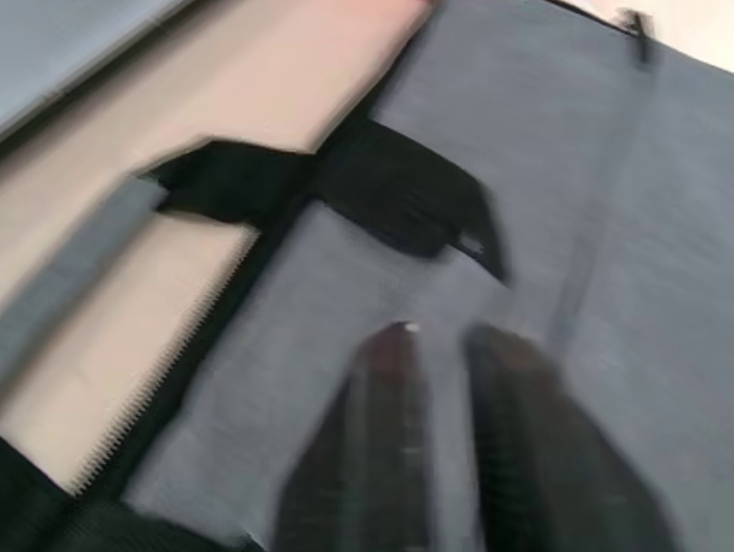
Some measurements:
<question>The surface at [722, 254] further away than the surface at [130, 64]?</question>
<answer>no</answer>
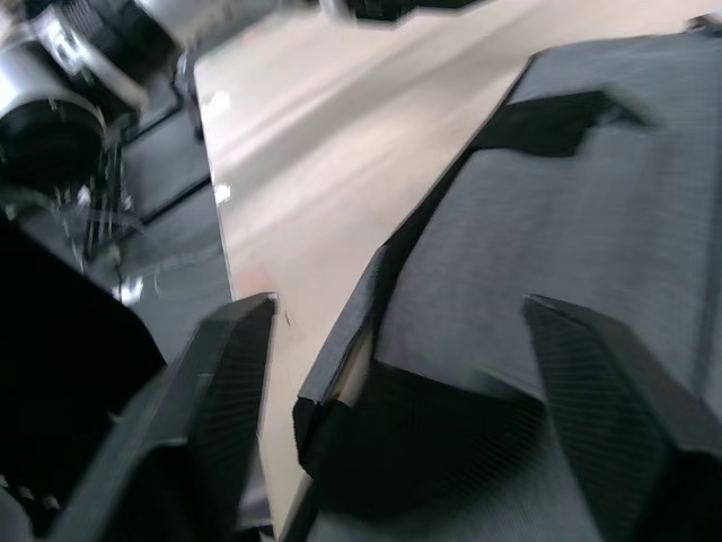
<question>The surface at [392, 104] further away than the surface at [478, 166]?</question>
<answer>yes</answer>
